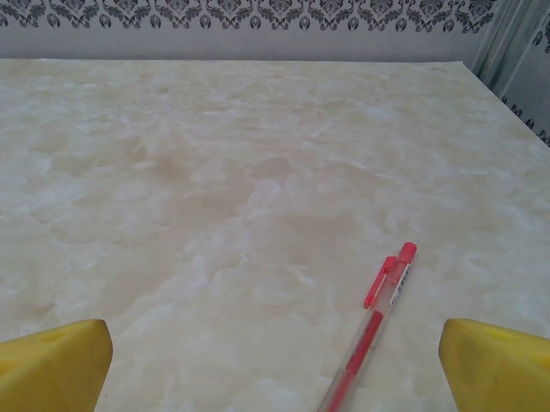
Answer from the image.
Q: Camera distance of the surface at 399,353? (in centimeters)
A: From the viewpoint of this photo, the surface at 399,353 is 17.1 cm away.
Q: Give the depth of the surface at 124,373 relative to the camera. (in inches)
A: The surface at 124,373 appears at a camera distance of 6.3 in.
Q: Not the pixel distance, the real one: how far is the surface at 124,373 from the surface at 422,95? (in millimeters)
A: The distance separating the surface at 124,373 and the surface at 422,95 is roughly 375 mm.
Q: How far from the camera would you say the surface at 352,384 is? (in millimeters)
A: The depth of the surface at 352,384 is 158 mm.
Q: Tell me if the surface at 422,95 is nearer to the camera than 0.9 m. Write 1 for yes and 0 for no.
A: 1
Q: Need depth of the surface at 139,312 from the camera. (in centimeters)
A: The distance between the lens and the surface at 139,312 is 18.4 cm.
